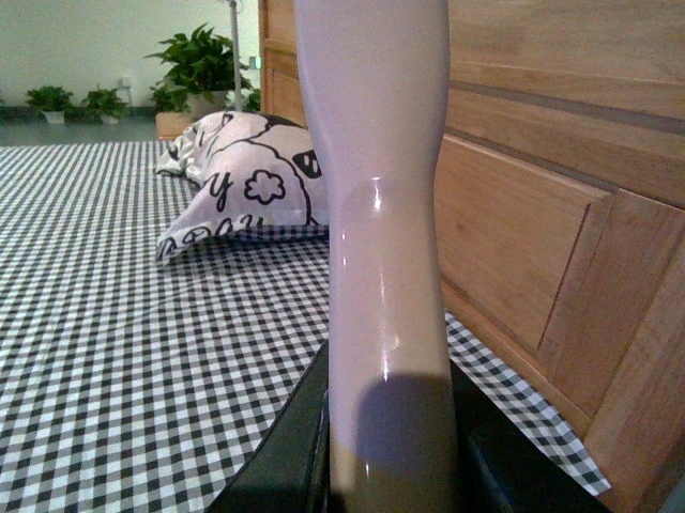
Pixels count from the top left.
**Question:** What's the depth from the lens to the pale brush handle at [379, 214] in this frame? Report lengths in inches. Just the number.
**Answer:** 3.4

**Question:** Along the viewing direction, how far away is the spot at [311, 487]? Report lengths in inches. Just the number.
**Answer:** 2.4

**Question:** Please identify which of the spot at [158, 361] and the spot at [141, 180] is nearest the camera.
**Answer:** spot at [158, 361]

